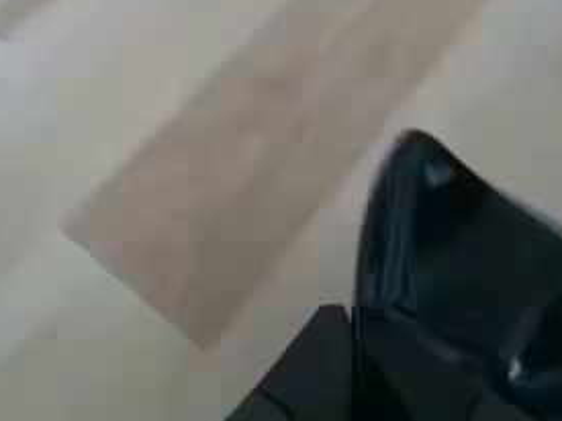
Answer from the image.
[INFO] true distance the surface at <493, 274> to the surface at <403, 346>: 4.1 centimeters
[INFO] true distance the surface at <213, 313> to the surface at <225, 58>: 7.3 centimeters
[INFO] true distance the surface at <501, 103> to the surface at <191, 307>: 12.0 centimeters
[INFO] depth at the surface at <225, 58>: 19.1 centimeters
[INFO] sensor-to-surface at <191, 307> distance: 16.6 centimeters
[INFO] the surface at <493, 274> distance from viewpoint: 12.3 centimeters
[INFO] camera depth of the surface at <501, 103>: 21.4 centimeters
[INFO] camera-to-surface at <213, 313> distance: 16.7 centimeters
